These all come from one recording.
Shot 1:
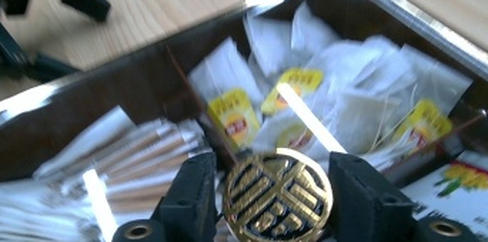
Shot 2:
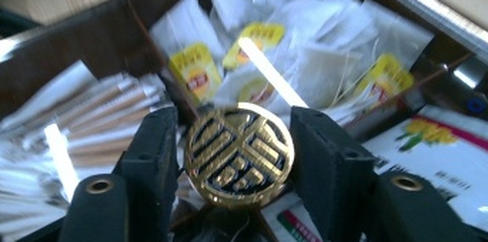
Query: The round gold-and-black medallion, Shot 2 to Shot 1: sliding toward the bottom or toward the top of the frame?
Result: Toward the bottom
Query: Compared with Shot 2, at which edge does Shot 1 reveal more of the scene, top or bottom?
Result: Top
